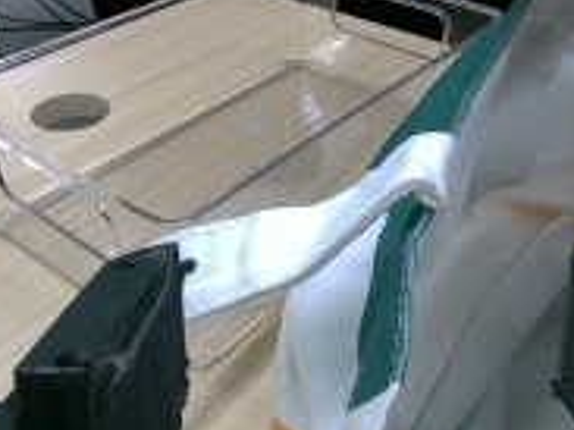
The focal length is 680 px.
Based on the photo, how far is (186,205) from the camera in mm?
371

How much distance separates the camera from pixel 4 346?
11.47 inches

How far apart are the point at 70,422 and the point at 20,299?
0.872ft

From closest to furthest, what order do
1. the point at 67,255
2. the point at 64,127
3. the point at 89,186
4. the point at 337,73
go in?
the point at 89,186 → the point at 67,255 → the point at 64,127 → the point at 337,73

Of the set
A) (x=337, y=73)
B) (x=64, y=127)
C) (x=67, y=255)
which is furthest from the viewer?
(x=337, y=73)

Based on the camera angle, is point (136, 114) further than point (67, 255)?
Yes

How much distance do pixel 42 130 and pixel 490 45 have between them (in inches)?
12.51

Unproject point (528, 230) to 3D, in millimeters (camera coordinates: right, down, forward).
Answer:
(111, 7, 306)

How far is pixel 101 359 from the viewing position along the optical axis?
7.0 centimetres

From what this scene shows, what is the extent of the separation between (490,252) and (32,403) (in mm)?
259

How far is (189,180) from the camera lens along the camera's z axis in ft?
1.277

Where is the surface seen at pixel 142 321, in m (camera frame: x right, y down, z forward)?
(-0.017, 0.013, 0.081)

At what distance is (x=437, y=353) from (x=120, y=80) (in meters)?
0.314

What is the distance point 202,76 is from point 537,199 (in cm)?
27.2

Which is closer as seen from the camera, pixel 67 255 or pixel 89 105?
pixel 67 255

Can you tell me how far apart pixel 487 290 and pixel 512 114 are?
76 mm

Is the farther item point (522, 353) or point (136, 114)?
point (136, 114)

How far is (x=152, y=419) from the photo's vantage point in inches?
3.25

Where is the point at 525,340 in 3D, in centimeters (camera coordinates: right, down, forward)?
(10.1, 5.3, 28.1)

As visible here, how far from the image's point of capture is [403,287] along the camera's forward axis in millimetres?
123

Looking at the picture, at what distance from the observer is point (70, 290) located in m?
0.318

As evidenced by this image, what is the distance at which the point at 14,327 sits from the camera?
0.300 m

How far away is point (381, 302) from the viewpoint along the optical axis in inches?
5.02
